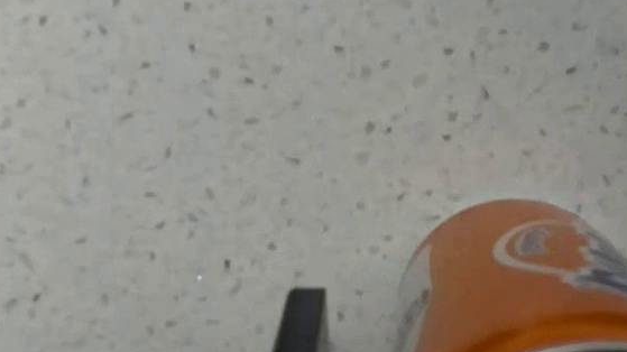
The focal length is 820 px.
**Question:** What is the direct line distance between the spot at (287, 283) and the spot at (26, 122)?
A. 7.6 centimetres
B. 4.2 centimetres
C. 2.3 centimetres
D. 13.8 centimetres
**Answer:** A

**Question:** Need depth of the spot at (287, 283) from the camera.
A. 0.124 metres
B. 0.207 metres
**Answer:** B

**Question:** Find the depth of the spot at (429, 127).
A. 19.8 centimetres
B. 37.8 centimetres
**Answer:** A

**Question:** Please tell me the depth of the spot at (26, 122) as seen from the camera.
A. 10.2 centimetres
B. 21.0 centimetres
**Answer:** B

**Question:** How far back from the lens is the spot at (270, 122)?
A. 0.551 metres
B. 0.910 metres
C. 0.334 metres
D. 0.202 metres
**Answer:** D

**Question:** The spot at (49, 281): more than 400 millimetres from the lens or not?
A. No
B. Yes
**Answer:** A

